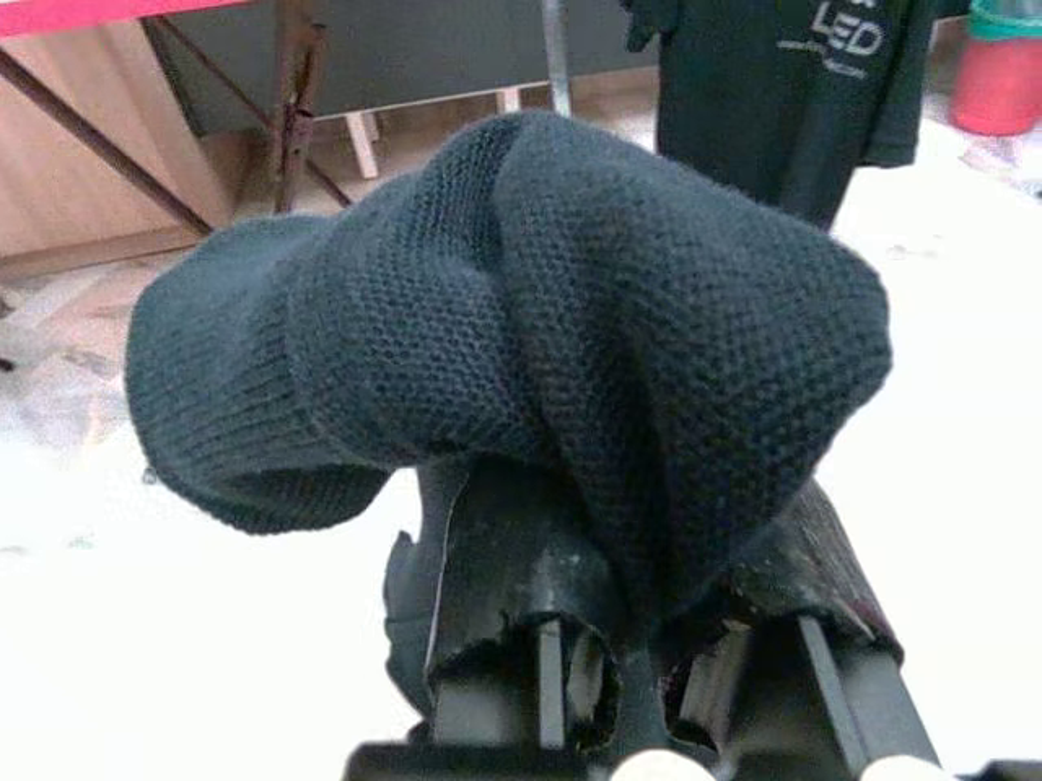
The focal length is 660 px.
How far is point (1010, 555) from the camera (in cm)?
84.6
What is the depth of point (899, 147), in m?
0.80
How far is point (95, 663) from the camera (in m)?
0.82
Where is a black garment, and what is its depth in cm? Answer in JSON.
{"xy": [840, 93], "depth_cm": 79.8}
